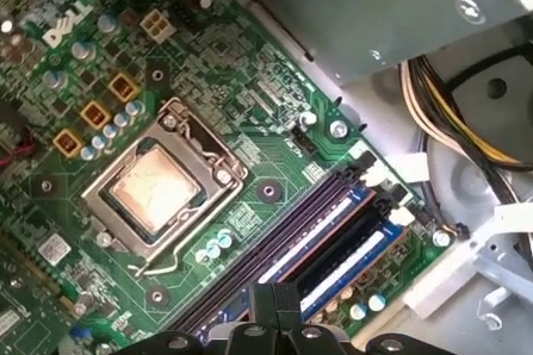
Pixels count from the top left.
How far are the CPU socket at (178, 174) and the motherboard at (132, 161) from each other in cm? Best guess: 2.2 centimetres.
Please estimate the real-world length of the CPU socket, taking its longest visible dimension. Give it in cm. Roughly 6.8 centimetres.
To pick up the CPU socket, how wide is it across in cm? 4.7 centimetres
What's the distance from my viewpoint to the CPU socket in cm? It's 21.9 centimetres away.
